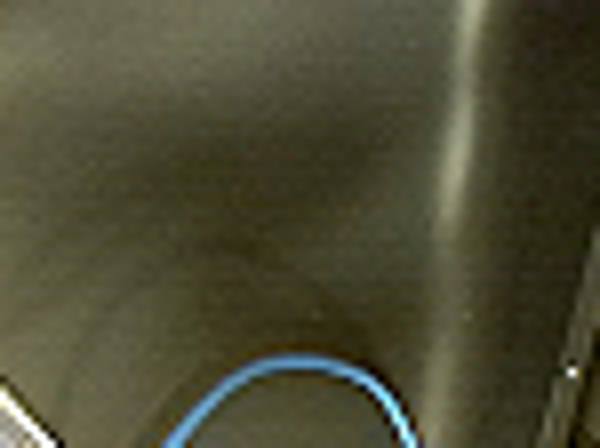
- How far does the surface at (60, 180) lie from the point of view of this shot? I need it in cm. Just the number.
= 18.9
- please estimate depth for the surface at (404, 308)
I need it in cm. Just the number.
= 22.3
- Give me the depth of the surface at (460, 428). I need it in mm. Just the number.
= 232
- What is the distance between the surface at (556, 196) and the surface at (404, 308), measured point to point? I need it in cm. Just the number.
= 5.8
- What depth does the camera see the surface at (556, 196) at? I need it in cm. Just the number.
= 20.3
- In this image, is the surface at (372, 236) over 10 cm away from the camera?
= Yes.
